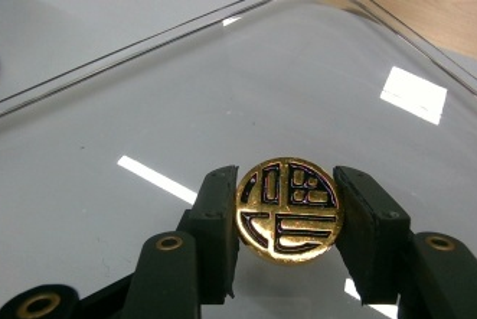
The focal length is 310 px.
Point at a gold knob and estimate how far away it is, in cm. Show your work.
Location: (287, 211)
Edge pixels: (288, 158), (288, 263)
Size in pixels = 263 - 158 = 105 px
Actual size ≈ 3.0 cm
Distance = focal length · actual size / size in pixels = 310 · 3.0 / 105 = 8.9 cm
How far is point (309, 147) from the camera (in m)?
0.148
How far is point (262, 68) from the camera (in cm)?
17.3
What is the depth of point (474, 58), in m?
0.191
